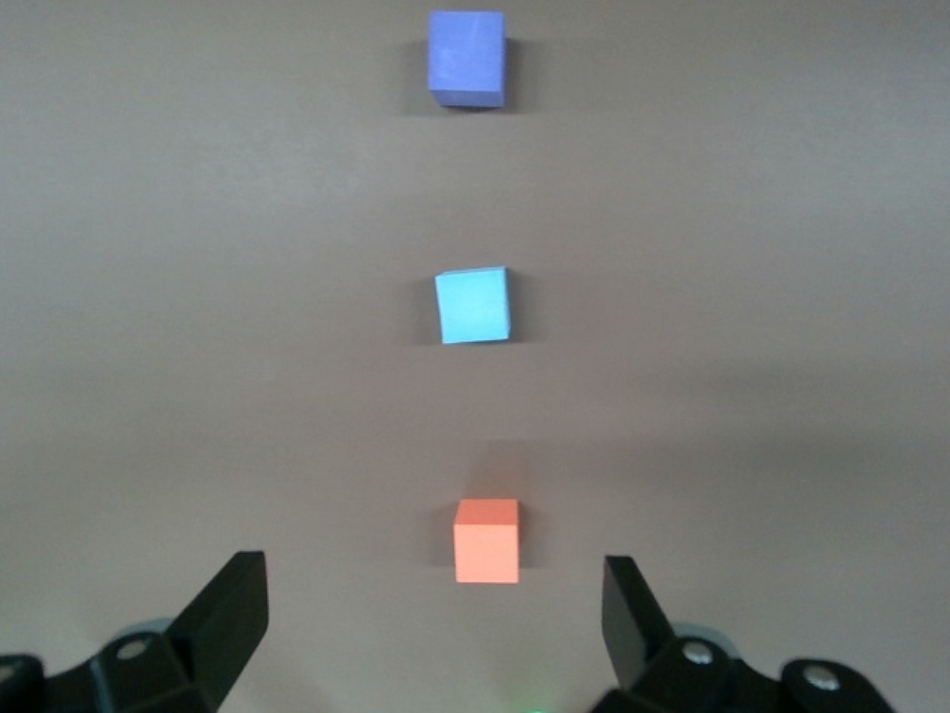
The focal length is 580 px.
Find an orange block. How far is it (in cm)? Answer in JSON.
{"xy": [487, 541], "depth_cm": 56.1}
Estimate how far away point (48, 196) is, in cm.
58.1
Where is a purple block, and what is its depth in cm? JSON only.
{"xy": [468, 57], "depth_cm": 47.0}
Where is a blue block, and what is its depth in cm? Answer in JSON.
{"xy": [475, 305], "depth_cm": 51.5}
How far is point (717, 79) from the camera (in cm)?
51.2
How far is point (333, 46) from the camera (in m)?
0.531
